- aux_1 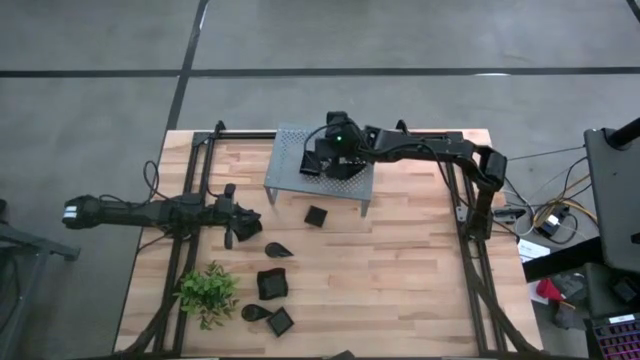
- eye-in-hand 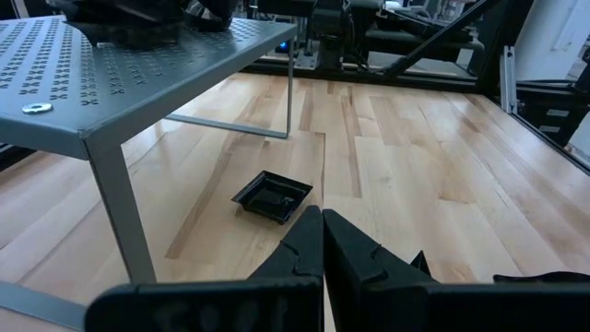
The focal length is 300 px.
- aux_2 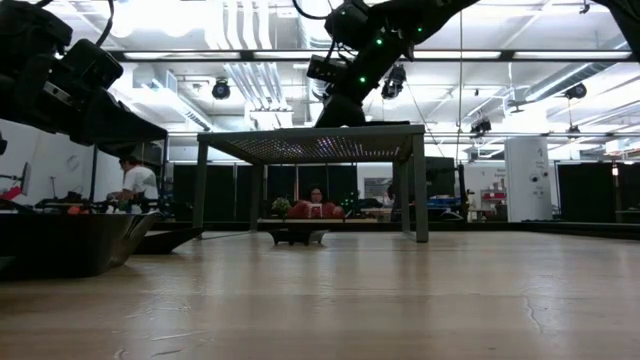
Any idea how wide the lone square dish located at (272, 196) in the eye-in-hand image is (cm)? The width of the lone square dish located at (272, 196) in the eye-in-hand image is 6 cm.
